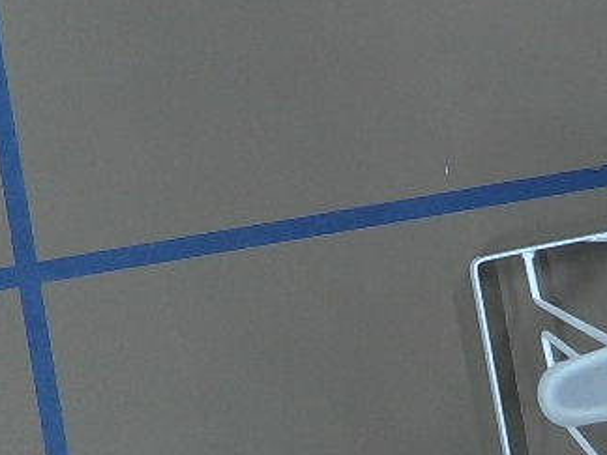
Please report the distance between the lens and the spot at <266, 141>.
[a] 40.8 centimeters
[b] 27.5 centimeters
a

How distant is the spot at <214, 366> from the spot at <266, 141>?
[a] 10.7 centimeters
[b] 25.4 centimeters
[c] 16.5 centimeters
a

From this vantage point, how far off is the spot at <446, 163>?
[a] 21.5 centimeters
[b] 40.2 centimeters
b

Tell me the distance from the viewpoint to the spot at <263, 40>.
[a] 40.8 centimeters
[b] 69.9 centimeters
a

